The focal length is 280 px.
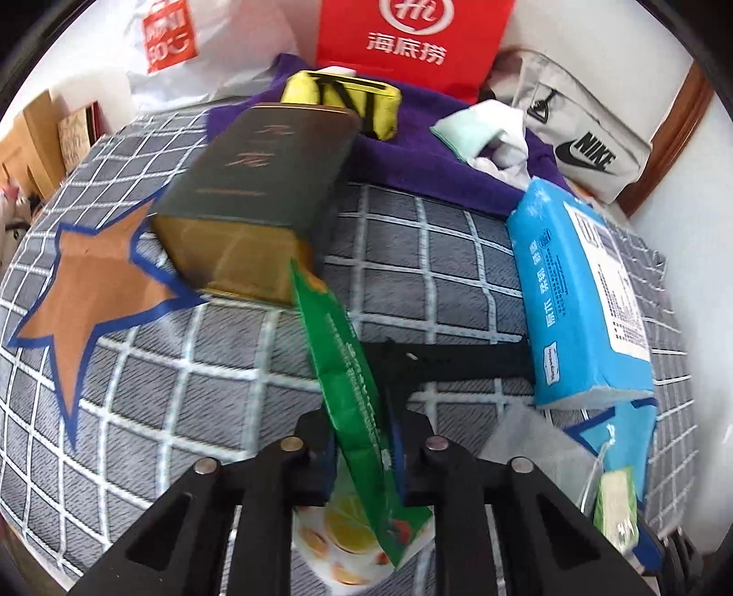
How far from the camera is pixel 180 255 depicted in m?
0.11

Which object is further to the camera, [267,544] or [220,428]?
[220,428]

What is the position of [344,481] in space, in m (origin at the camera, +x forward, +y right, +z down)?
(0.090, -0.006, 0.059)

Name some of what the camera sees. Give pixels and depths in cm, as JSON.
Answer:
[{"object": "flat green snack packet", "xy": [339, 349], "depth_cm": 9.8}, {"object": "checked bedspread", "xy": [434, 257], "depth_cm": 18.1}]

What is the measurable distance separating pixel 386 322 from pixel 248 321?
0.241 ft

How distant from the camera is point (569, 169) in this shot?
1.014 feet

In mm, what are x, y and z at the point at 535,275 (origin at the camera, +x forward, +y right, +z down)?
(166, 119, -30)

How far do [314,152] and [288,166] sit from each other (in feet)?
0.06

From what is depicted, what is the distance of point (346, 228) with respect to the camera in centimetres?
17.8

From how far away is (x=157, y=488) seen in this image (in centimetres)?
9.0

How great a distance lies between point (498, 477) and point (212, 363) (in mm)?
131

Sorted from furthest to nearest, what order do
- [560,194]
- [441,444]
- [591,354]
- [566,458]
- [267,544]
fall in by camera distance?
[560,194]
[566,458]
[591,354]
[441,444]
[267,544]

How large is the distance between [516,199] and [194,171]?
8.81 inches

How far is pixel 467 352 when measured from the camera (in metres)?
0.15

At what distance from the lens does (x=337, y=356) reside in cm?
9.6

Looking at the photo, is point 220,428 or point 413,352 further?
point 413,352

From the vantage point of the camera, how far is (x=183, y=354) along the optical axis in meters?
0.12

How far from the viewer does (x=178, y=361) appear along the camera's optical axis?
0.400ft
